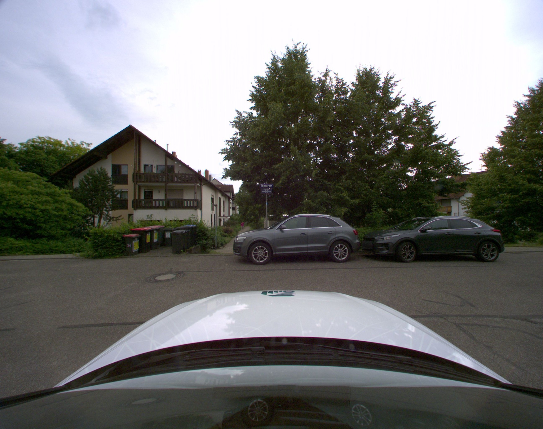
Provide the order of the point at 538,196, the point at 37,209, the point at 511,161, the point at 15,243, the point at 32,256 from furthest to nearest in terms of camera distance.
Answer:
the point at 511,161 > the point at 538,196 > the point at 37,209 > the point at 15,243 > the point at 32,256

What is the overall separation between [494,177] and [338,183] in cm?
1226

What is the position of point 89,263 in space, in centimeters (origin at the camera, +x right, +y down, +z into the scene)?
(-628, 169, 685)

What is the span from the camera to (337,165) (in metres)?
11.5

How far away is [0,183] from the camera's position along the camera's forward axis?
999 cm

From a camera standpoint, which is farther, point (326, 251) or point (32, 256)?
point (32, 256)

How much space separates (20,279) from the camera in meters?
5.00

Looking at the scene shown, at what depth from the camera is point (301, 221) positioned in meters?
7.76

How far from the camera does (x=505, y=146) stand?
15796mm

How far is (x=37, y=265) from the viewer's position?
21.8 feet

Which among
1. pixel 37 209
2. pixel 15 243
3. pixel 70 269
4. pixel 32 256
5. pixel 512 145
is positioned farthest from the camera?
pixel 512 145

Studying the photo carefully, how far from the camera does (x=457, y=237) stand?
6.51 m

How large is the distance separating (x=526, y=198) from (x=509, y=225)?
4937 mm

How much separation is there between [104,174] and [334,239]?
19524mm

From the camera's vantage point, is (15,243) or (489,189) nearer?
(15,243)

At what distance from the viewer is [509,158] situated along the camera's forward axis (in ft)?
48.9

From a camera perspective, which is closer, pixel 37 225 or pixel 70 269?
pixel 70 269

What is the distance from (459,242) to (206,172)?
34.2m

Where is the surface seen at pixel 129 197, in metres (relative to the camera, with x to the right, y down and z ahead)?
(-16.25, -1.77, 22.69)

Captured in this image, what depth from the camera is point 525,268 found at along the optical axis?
5565 mm

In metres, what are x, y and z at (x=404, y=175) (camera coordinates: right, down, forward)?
(6.64, -1.93, 10.48)

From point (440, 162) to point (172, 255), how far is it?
1339 cm

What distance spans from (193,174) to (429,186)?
72.0ft
